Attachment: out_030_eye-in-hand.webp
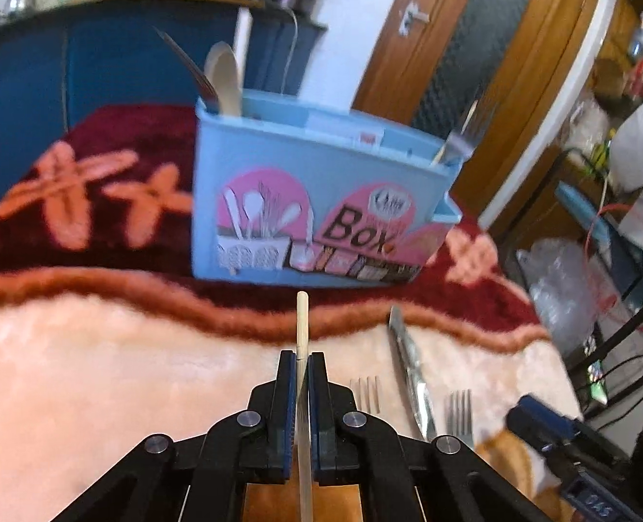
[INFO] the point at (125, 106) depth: 32.7 cm
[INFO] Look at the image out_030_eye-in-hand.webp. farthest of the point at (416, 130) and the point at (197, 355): The point at (416, 130)
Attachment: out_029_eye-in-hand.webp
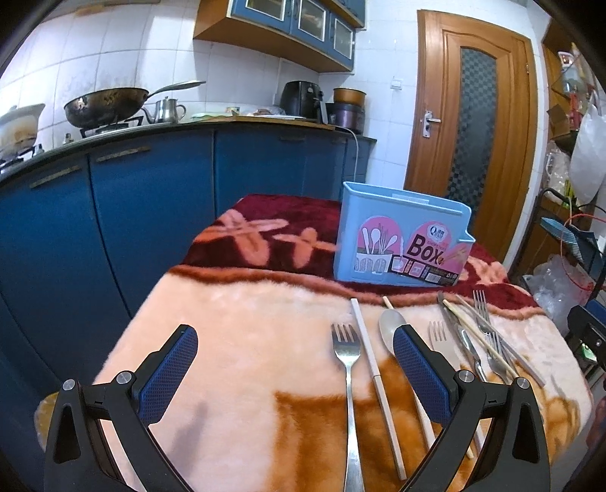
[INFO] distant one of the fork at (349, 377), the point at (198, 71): The point at (198, 71)
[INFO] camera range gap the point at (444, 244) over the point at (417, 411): 11.5 cm
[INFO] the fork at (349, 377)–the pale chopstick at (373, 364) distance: 2.4 cm
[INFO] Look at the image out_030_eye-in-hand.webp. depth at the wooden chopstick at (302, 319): 12.7 cm
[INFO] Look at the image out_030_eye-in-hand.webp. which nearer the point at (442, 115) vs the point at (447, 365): The point at (447, 365)
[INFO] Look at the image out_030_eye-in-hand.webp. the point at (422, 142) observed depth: 21.8 cm
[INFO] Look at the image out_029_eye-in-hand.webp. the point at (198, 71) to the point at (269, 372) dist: 130.3 cm
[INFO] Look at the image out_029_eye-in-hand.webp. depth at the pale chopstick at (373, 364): 16.7 cm
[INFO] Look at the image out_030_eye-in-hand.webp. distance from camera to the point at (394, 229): 19.0 cm
